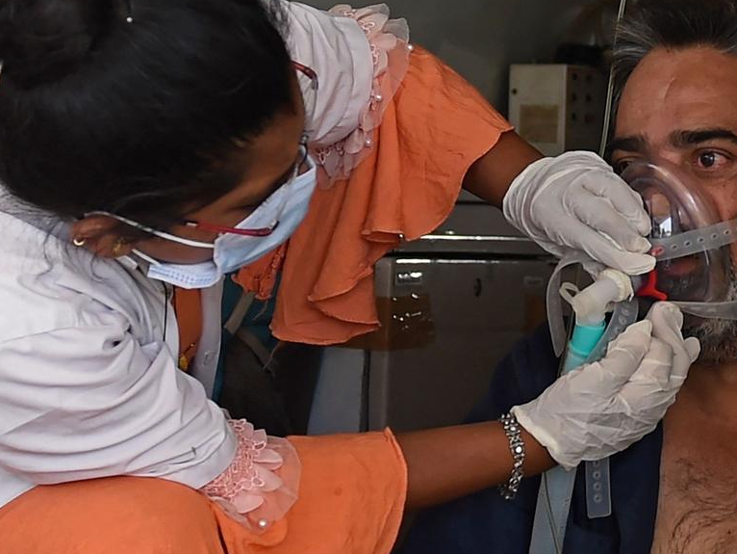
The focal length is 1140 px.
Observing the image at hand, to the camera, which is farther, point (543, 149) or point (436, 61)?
point (543, 149)

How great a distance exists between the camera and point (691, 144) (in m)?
1.47

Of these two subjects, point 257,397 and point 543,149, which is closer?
point 257,397

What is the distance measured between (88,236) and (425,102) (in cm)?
58

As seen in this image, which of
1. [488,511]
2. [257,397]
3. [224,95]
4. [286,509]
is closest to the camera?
[224,95]

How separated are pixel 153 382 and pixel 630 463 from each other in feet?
2.27

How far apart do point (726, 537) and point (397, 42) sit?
0.79m

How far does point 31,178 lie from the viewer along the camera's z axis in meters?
1.03

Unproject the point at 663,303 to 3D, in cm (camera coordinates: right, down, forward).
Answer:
(36, 3, 137)

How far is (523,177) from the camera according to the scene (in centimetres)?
152

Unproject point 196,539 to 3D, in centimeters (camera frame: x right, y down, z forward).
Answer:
(-18, 27, 117)

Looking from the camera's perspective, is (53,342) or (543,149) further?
(543,149)

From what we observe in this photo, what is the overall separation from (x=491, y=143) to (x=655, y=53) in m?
0.26

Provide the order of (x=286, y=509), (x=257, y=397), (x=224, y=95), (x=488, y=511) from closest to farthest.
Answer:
(x=224, y=95), (x=286, y=509), (x=488, y=511), (x=257, y=397)

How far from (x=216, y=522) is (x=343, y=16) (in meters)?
0.71

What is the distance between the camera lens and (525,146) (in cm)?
159

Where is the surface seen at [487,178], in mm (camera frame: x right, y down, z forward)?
(164, -136, 1572)

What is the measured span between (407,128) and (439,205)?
0.37ft

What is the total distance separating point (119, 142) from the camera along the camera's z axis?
100 centimetres

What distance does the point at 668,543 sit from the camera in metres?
1.52

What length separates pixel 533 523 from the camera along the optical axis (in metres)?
1.50

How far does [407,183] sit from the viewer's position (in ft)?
5.15

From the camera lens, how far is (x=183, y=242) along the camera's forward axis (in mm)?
1144
